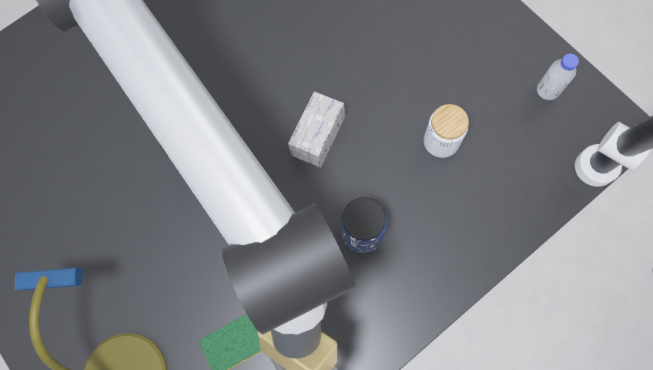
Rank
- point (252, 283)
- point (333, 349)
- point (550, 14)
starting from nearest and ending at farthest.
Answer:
point (252, 283)
point (333, 349)
point (550, 14)

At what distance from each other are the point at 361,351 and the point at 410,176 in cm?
36.4

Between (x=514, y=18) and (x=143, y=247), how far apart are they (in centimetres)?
95.4

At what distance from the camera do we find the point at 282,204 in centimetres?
56.7

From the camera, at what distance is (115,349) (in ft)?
3.373

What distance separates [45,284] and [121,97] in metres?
0.552

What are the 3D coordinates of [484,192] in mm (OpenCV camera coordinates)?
(326, 15, 1097)

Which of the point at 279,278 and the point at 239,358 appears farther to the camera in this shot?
the point at 239,358

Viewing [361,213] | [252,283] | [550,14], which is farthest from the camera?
[550,14]

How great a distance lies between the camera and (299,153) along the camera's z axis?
3.602 feet

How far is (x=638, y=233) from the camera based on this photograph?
1.798 metres

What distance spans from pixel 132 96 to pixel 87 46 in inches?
30.19

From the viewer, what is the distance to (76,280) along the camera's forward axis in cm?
78.5

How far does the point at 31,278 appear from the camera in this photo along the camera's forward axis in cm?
78.2

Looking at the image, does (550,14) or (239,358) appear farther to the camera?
(550,14)

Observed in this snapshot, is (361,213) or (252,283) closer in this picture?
(252,283)

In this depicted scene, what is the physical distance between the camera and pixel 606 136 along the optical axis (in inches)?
39.27

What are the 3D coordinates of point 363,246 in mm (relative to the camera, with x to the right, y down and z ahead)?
(70, 114, 993)

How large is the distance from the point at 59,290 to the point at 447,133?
2.749ft

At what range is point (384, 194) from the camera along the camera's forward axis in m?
1.106

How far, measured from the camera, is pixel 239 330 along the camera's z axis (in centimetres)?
101.0

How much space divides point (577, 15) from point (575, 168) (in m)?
1.218

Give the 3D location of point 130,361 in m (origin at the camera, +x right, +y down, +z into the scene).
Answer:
(-0.375, 0.338, 1.020)
